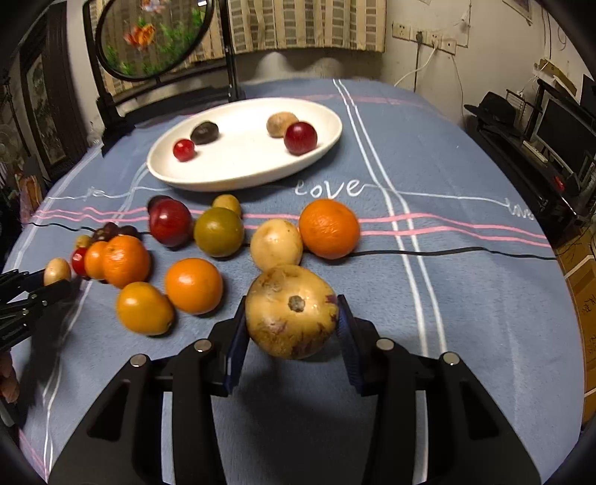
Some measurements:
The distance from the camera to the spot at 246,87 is 498 millimetres.
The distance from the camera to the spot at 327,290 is 106 millimetres.
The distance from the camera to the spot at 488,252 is 138 millimetres.
